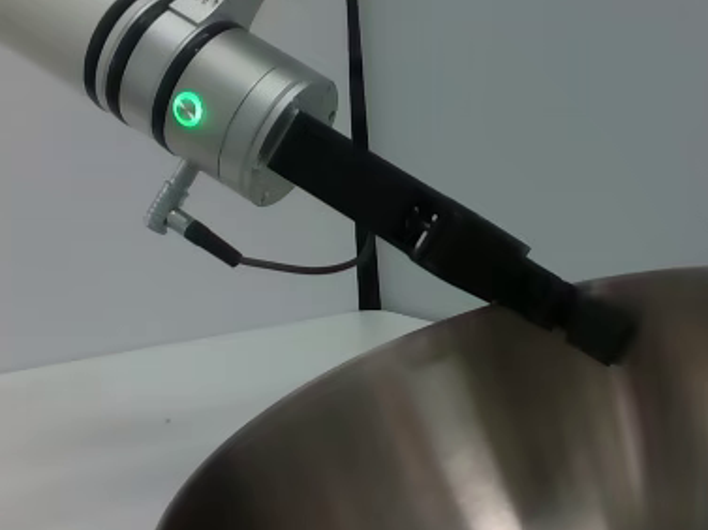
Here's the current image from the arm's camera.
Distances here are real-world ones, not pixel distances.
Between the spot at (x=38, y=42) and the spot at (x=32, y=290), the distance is 43.6 centimeters.
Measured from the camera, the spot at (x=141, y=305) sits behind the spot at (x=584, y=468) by 49.1 centimeters.
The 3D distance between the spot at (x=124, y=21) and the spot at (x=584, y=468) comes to 24.4 centimeters.
